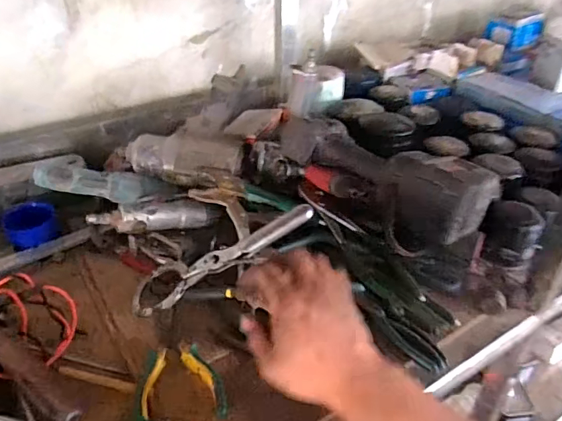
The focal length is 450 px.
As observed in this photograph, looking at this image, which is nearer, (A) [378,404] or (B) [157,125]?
(A) [378,404]

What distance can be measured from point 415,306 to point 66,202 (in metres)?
0.52

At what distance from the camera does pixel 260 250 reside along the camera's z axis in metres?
0.51

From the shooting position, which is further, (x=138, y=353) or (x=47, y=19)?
(x=47, y=19)

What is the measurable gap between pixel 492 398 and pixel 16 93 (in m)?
0.86

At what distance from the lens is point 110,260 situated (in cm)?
60.7

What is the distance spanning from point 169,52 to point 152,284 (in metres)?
0.47

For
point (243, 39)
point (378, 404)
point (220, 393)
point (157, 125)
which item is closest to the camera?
point (378, 404)

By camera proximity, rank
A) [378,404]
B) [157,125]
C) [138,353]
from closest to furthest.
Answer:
[378,404] < [138,353] < [157,125]

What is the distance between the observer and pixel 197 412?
436mm

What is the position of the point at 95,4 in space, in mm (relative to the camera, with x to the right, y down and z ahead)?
(-295, -327, 724)

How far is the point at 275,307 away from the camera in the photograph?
1.155ft

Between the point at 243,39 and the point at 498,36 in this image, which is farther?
the point at 498,36

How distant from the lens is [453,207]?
49.9cm

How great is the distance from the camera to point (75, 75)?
0.76m

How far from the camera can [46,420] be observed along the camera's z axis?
0.39 metres

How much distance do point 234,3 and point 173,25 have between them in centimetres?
12.6

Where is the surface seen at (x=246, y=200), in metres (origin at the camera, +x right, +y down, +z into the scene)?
(-0.047, -0.013, 0.618)

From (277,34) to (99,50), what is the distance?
0.31 meters

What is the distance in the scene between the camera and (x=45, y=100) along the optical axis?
2.484 feet

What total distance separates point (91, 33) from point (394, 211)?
0.57 metres

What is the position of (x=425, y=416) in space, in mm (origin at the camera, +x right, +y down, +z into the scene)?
(105, 150, 329)

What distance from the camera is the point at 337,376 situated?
328 mm
